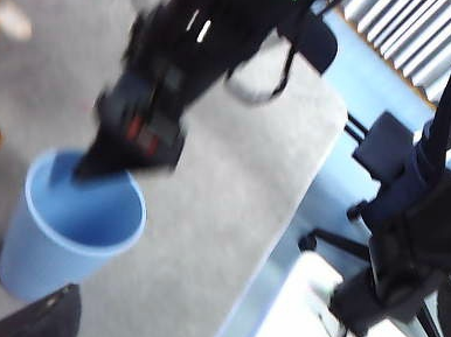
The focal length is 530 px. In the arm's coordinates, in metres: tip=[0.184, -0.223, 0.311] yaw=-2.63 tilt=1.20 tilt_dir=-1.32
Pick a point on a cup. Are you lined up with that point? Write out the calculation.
Cup: at (69, 227)
Going straight down, the gripper lands: below the picture
Offset right in the picture ≈ -0.011 m
Offset up in the picture ≈ 0.197 m
Picture right, in the arm's axes = (cos(yaw), sin(yaw)) = (cos(-2.63), sin(-2.63)) = (-0.872, -0.490)
Picture up, in the arm's axes = (-sin(yaw), cos(yaw)) = (0.490, -0.872)
Move = offset right × picture right + offset up × picture up = -0.011 × (-0.872, -0.490) + 0.197 × (0.490, -0.872) = (0.106, -0.166) m
New position = tip + move = (0.184, -0.223) + (0.106, -0.166) = (0.290, -0.389) m
Length of the move = √(0.106² + (-0.166)²) = 0.197 m
Lined up (within 0.02 m)? 0.197 ≥ 0.02, so no
